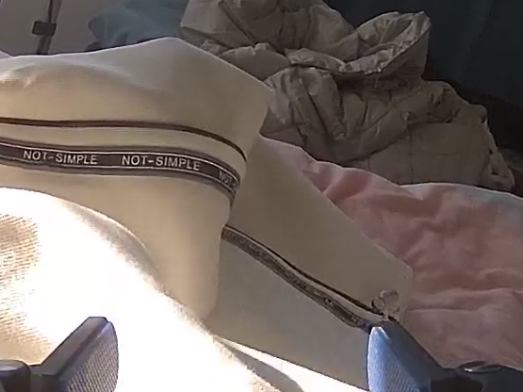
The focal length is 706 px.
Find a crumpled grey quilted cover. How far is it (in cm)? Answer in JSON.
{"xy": [345, 73], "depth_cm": 130.2}
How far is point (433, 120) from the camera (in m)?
1.330
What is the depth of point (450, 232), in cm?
66.3
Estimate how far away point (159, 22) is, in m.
1.448
